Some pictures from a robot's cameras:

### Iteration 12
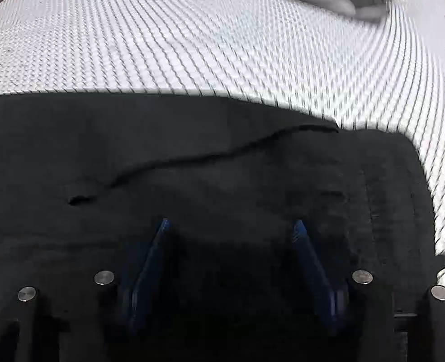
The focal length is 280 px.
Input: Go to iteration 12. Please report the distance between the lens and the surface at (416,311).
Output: 59 millimetres.
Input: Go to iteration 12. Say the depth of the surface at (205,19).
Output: 247 millimetres.

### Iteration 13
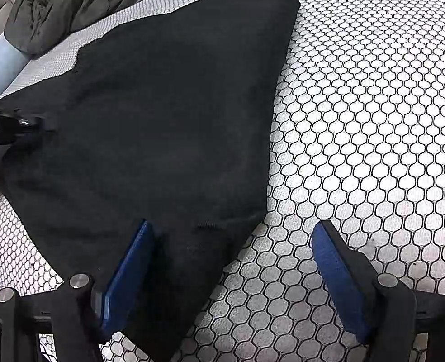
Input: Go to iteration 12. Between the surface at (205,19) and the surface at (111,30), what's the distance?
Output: 99 millimetres.
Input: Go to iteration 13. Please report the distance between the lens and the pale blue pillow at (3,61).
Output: 642 millimetres.
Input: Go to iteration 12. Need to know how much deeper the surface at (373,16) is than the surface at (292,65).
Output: 70 millimetres.
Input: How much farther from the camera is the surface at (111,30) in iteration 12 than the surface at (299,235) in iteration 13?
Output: 101 millimetres.
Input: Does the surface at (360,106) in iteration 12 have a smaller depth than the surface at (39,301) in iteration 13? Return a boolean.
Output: False
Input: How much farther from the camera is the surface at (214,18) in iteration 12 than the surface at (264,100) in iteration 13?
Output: 88 millimetres.
